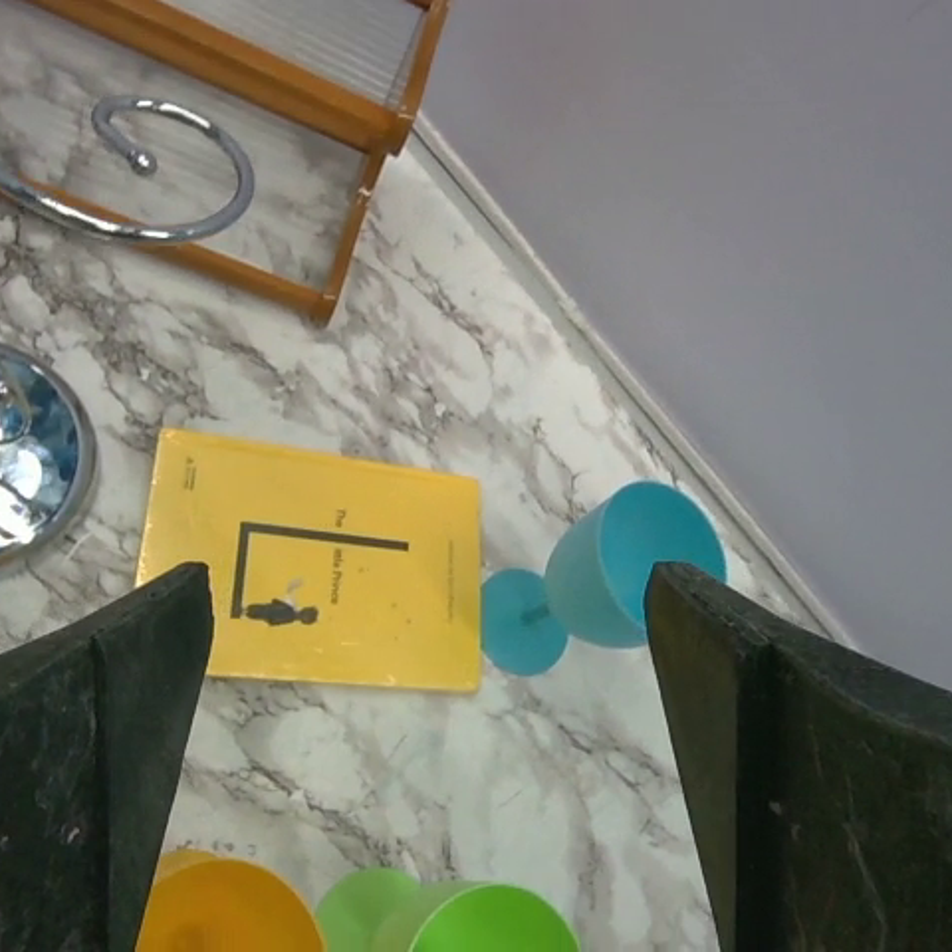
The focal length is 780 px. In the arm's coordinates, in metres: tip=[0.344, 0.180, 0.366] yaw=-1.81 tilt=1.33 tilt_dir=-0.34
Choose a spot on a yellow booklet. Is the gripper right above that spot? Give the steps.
Yellow booklet: pixel (346, 560)
Where the gripper would land: (203, 749)
Gap right in the image: about 0.072 m
Gap up in the image: about 0.115 m
Image right, in the arm's axes = (cos(yaw), sin(yaw)) = (cos(-1.81), sin(-1.81)) = (-0.237, -0.972)
Image up, in the arm's axes = (-sin(yaw), cos(yaw)) = (0.972, -0.237)
Move = gap right * image right + gap up * image up = 0.072 * (-0.237, -0.972) + 0.115 * (0.972, -0.237) = (0.095, -0.097) m
Goal = tip + move = (0.344, 0.180) + (0.095, -0.097) = (0.439, 0.083) m
Length of the move = sqrt(0.095^2 + (-0.097)^2) = 0.136 m
Lined up (within 0.02 m)? 0.136 >= 0.02, so no
